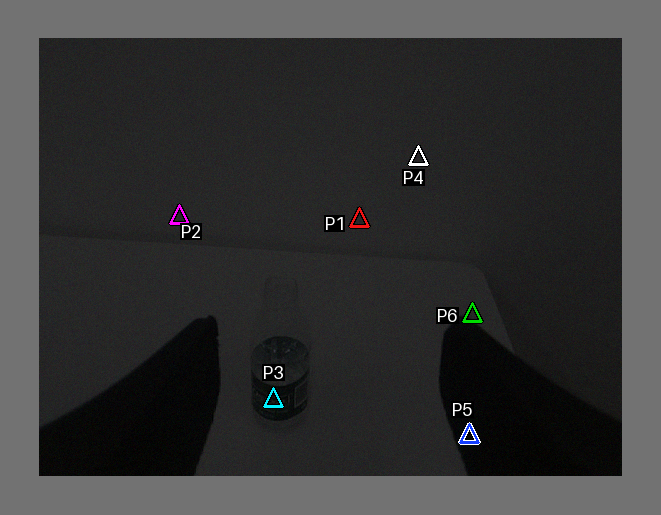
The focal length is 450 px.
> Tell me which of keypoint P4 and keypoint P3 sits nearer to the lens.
Of keypoint P3 and keypoint P4, the one nearer the lens is keypoint P3.
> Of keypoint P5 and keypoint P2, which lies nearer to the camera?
Depth-wise, of keypoint P5 and keypoint P2, the nearer is keypoint P5.
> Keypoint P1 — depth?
The distance between the lens and keypoint P1 is 69 centimetres.
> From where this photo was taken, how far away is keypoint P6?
In camera coordinates, keypoint P6 has a depth of 62 centimetres.
